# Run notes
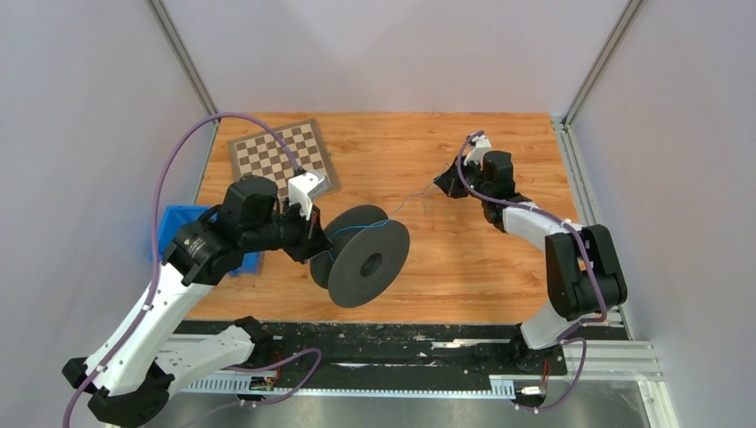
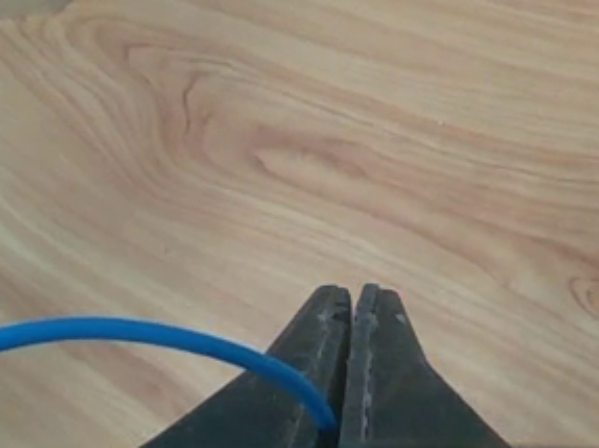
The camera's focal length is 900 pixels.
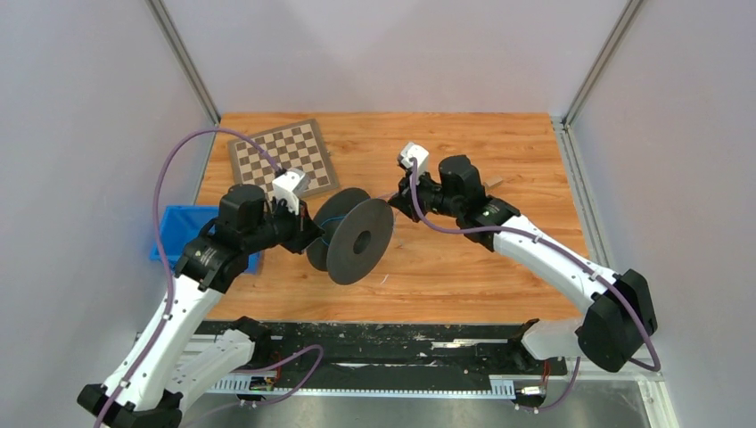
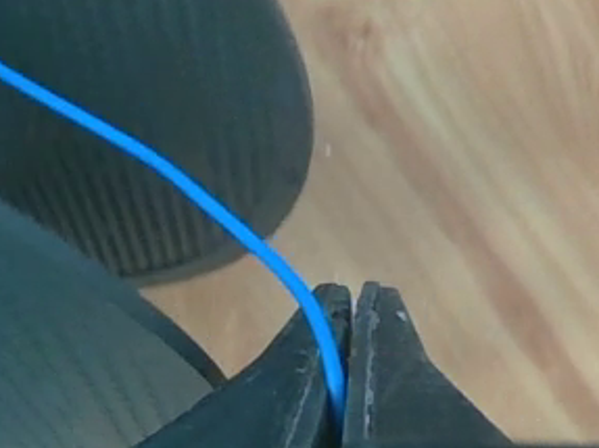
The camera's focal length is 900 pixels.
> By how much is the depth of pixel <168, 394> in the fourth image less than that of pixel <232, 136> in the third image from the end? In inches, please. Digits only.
7.4
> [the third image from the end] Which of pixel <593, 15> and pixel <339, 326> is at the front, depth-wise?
pixel <339, 326>
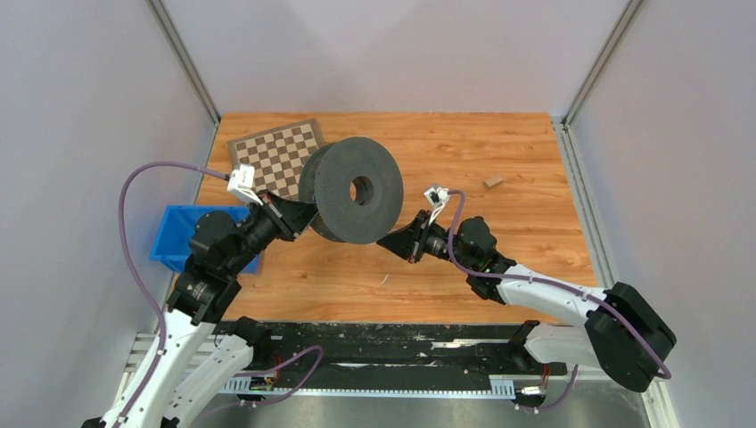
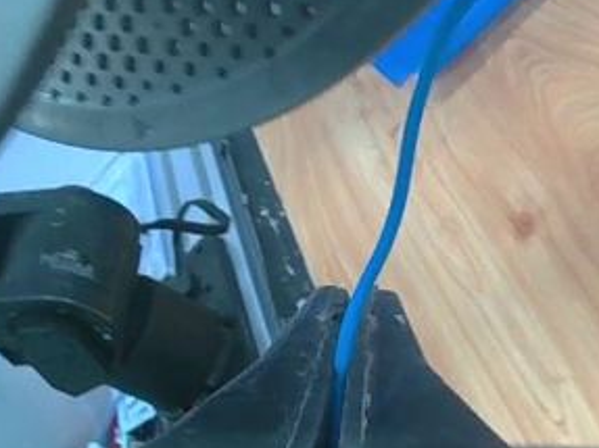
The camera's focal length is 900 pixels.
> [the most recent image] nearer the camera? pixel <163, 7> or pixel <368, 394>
pixel <368, 394>
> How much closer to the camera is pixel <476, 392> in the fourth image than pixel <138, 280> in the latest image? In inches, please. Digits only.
5.0
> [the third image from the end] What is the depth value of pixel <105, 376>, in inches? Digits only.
5.4
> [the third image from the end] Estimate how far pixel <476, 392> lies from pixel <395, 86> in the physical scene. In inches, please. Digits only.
5.3
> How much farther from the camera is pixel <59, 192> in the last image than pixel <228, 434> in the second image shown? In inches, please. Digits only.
14.6
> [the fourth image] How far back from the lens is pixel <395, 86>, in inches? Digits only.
15.3
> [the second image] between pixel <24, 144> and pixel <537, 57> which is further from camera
pixel <24, 144>
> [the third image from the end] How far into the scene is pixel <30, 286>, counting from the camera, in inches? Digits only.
4.6
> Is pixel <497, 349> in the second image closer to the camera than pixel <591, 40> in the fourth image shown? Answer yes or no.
Yes.
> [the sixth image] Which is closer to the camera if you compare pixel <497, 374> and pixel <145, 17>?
pixel <145, 17>
